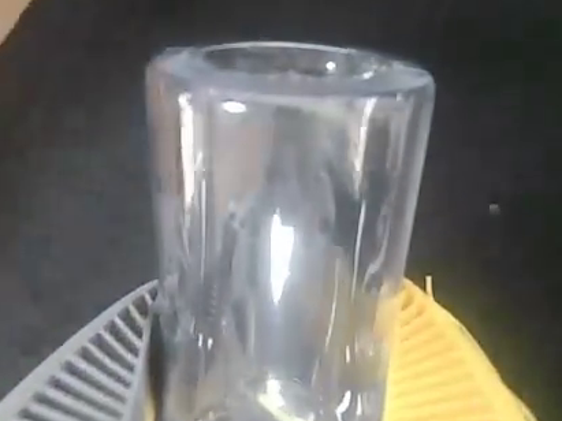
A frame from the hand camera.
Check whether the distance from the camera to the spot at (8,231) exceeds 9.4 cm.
Yes.
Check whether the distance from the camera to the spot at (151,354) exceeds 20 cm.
No.
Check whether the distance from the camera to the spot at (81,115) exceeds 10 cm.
Yes.
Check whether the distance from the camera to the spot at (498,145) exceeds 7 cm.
Yes.
